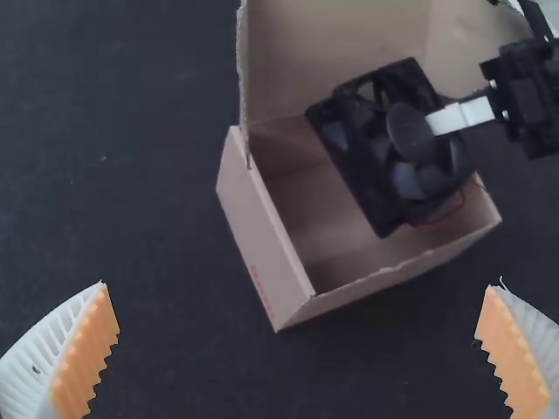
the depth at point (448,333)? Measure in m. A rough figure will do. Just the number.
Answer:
0.39
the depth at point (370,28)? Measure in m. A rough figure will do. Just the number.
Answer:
0.31
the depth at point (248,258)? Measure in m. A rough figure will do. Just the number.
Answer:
0.36
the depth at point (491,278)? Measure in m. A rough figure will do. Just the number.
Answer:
0.43
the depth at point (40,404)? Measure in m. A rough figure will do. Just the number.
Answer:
0.08
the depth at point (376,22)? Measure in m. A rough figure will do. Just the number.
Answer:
0.31
